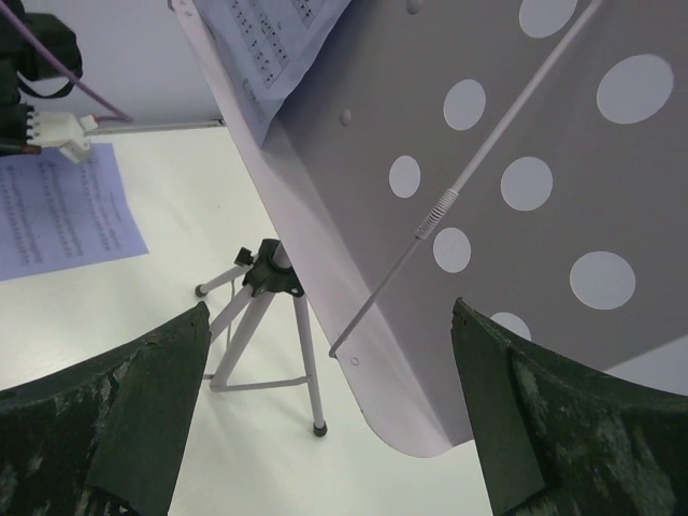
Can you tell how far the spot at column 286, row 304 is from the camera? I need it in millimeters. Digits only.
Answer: 729
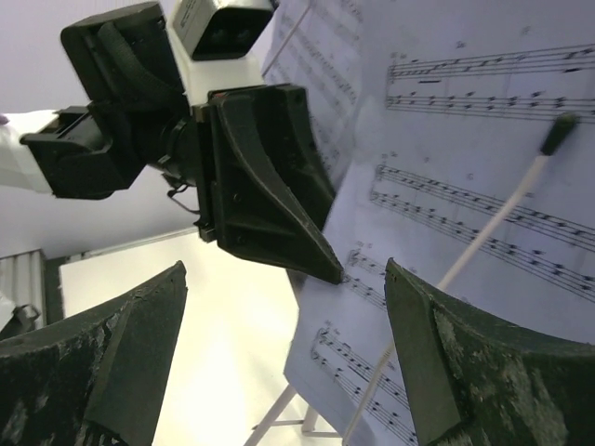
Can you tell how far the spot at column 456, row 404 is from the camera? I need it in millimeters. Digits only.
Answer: 82
